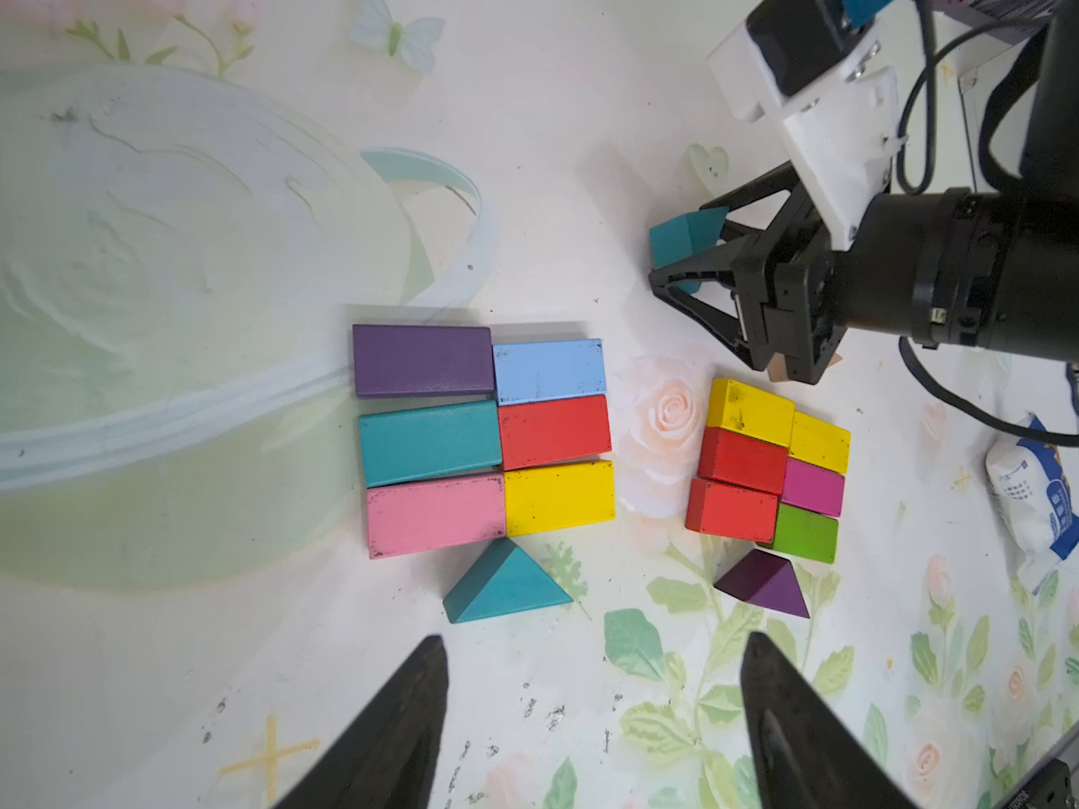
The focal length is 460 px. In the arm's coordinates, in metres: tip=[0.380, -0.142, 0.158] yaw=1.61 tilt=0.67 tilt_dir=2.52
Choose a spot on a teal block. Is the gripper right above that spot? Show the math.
Teal block: at (506, 585)
Going straight down, the gripper lands at: (474, 528)
Error right in the picture ≈ 0.011 m
Error up in the picture ≈ -0.022 m
Picture right, in the arm's axes = (cos(yaw), sin(yaw)) = (cos(1.61), sin(1.61)) = (-0.039, 0.999)
Picture up, in the arm's axes = (-sin(yaw), cos(yaw)) = (-0.999, -0.039)
Move = error right × picture right + error up × picture up = 0.011 × (-0.039, 0.999) + (-0.022) × (-0.999, -0.039) = (0.022, 0.012) m
Target = tip + move = (0.380, -0.142) + (0.022, 0.012) = (0.402, -0.130) m
Distance to move = √(0.022² + 0.012²) = 0.025 m
Lined up (within 0.02 m)? 0.025 ≥ 0.02, so no
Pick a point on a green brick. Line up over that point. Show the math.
Green brick: at (805, 530)
Going straight down, the gripper lands at: (474, 528)
Error right in the picture ≈ 0.221 m
Error up in the picture ≈ -0.024 m
Picture right, in the arm's axes = (cos(yaw), sin(yaw)) = (cos(1.61), sin(1.61)) = (-0.039, 0.999)
Picture up, in the arm's axes = (-sin(yaw), cos(yaw)) = (-0.999, -0.039)
Move = error right × picture right + error up × picture up = 0.221 × (-0.039, 0.999) + (-0.024) × (-0.999, -0.039) = (0.015, 0.222) m
Target = tip + move = (0.380, -0.142) + (0.015, 0.222) = (0.395, 0.080) m
Distance to move = √(0.015² + 0.222²) = 0.223 m
Lined up before the move (within 0.02 m)? 0.223 ≥ 0.02, so no
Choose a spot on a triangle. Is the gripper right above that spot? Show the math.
Triangle: at (759, 582)
Going straight down, the gripper lands at: (474, 528)
Error right in the picture ≈ 0.169 m
Error up in the picture ≈ -0.046 m
Picture right, in the arm's axes = (cos(yaw), sin(yaw)) = (cos(1.61), sin(1.61)) = (-0.039, 0.999)
Picture up, in the arm's axes = (-sin(yaw), cos(yaw)) = (-0.999, -0.039)
Move = error right × picture right + error up × picture up = 0.169 × (-0.039, 0.999) + (-0.046) × (-0.999, -0.039) = (0.039, 0.171) m
Target = tip + move = (0.380, -0.142) + (0.039, 0.171) = (0.419, 0.029) m
Distance to move = √(0.039² + 0.171²) = 0.175 m
Lined up (within 0.02 m)? 0.175 ≥ 0.02, so no
